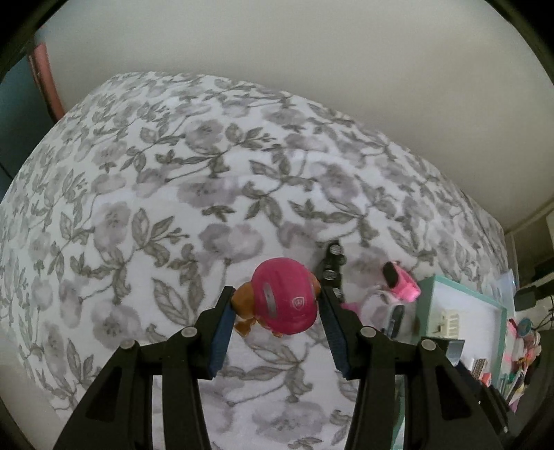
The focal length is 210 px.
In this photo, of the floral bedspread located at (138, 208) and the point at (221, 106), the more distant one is the point at (221, 106).
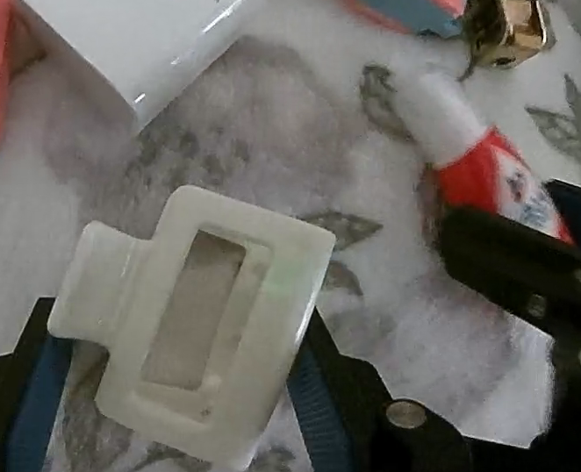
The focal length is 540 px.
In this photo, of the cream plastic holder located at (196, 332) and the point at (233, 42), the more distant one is the point at (233, 42).
